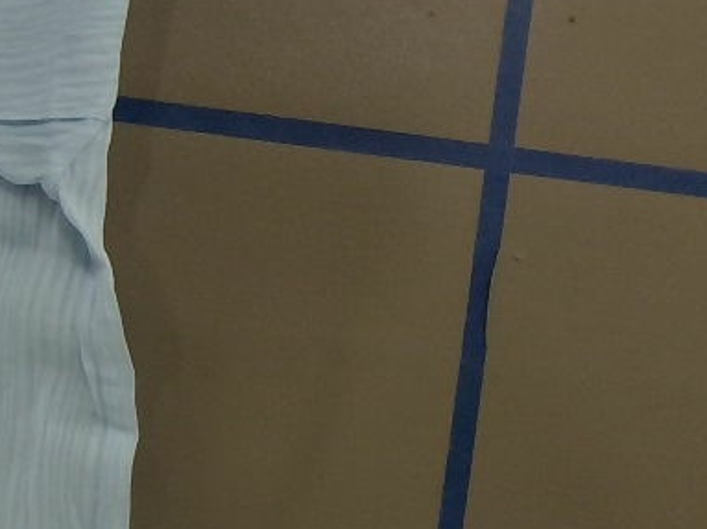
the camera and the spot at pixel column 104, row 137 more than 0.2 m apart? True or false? true
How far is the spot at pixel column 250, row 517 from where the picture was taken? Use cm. 31.9 cm
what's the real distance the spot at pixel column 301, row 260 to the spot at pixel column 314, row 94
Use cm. 6.4 cm
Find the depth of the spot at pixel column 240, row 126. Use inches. 12.8 in
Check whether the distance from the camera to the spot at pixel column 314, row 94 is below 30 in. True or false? true
